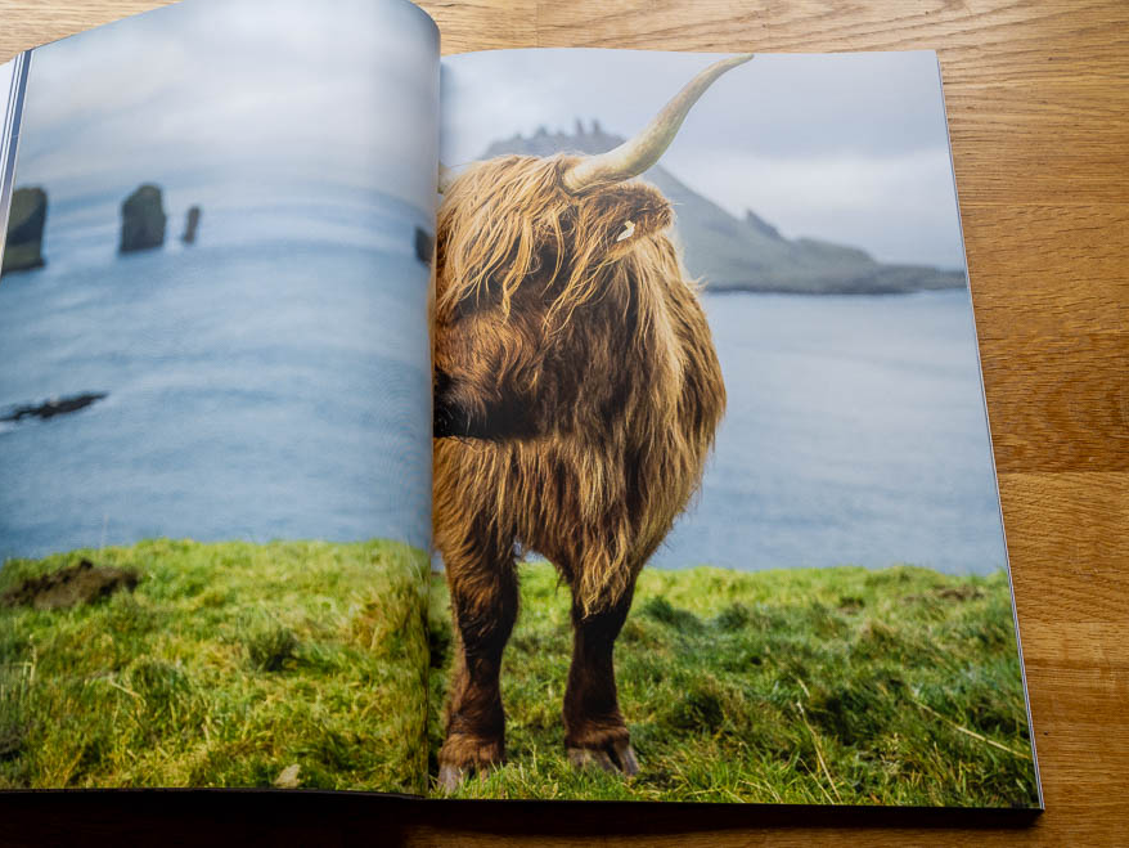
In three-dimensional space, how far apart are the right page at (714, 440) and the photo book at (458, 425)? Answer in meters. 0.102
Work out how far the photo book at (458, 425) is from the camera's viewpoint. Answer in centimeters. 45.7
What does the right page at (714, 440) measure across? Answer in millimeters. 218
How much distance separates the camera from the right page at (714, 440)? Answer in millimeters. 464
